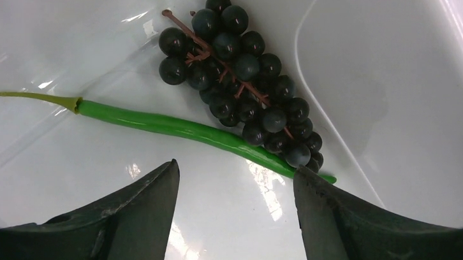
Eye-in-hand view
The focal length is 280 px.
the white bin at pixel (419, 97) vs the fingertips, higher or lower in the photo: Higher.
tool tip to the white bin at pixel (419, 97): 94 millimeters.
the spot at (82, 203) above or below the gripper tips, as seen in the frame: Below.
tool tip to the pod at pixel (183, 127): 69 millimeters.
